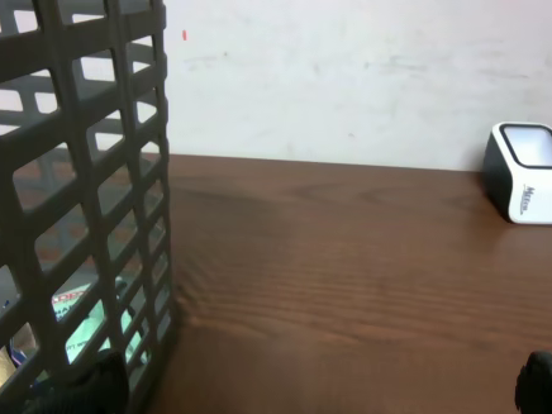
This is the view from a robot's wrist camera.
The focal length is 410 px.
Input: Forward gap along the gripper's pointing direction between gripper tips and the small white box seen at (x=533, y=175)? Use inches. No need to be exact.
Output: 14
Input: how far is the small white box seen at (x=533, y=175) off the gripper centerline, left or right? Use inches. No need to be exact. Use signs: + is left.
Output: -9
